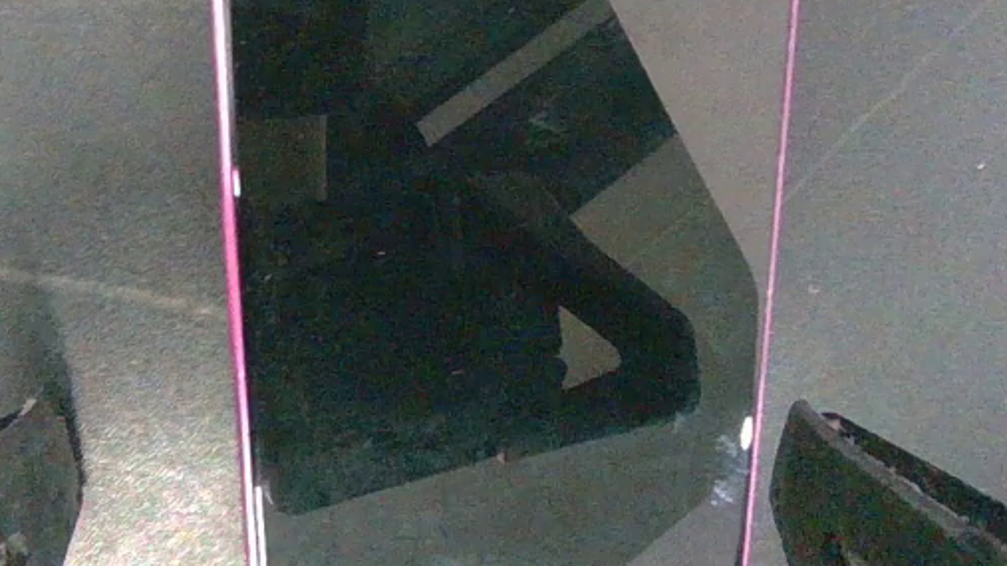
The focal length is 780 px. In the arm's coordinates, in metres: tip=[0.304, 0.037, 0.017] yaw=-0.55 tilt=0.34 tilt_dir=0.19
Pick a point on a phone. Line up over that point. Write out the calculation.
Phone: pixel (503, 28)
Where the gripper would land: (409, 421)
Gap right in the image ≈ 0.012 m
Gap up in the image ≈ 0.051 m
Image right, in the arm's axes = (cos(yaw), sin(yaw)) = (cos(-0.55), sin(-0.55)) = (0.853, -0.523)
Image up, in the arm's axes = (-sin(yaw), cos(yaw)) = (0.523, 0.853)
Move = gap right × image right + gap up × image up = 0.012 × (0.853, -0.523) + 0.051 × (0.523, 0.853) = (0.037, 0.037) m
New position = tip + move = (0.304, 0.037) + (0.037, 0.037) = (0.341, 0.074) m
Distance to move = √(0.037² + 0.037²) = 0.052 m
Lined up already (within 0.02 m)? 0.052 ≥ 0.02, so no
